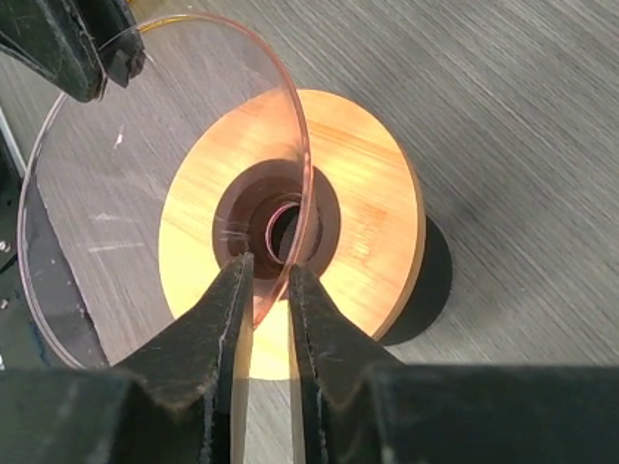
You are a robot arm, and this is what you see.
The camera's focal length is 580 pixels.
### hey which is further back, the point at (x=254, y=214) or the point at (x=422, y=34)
the point at (x=422, y=34)

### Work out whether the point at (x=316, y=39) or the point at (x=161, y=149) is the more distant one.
the point at (x=316, y=39)

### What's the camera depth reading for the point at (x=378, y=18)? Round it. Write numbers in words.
forty centimetres

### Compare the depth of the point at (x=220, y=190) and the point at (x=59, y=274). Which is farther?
the point at (x=220, y=190)

